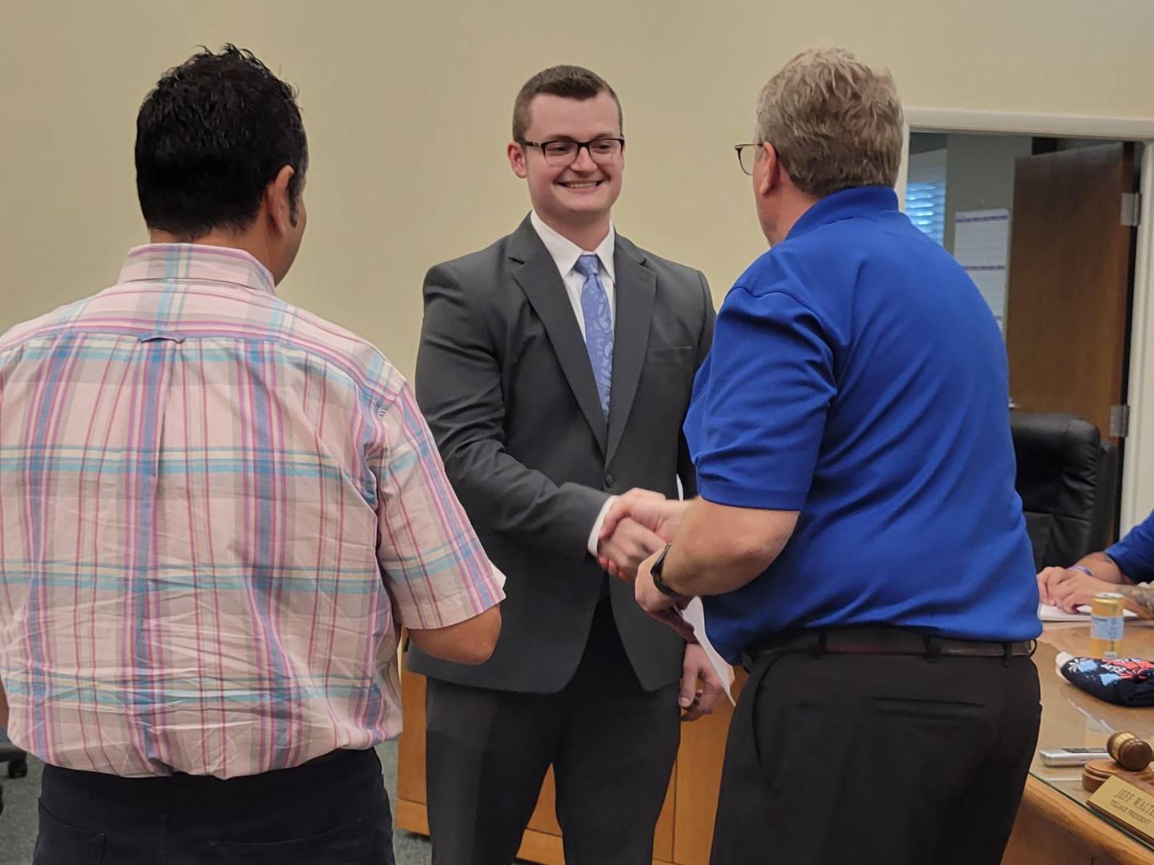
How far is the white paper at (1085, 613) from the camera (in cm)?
244.7
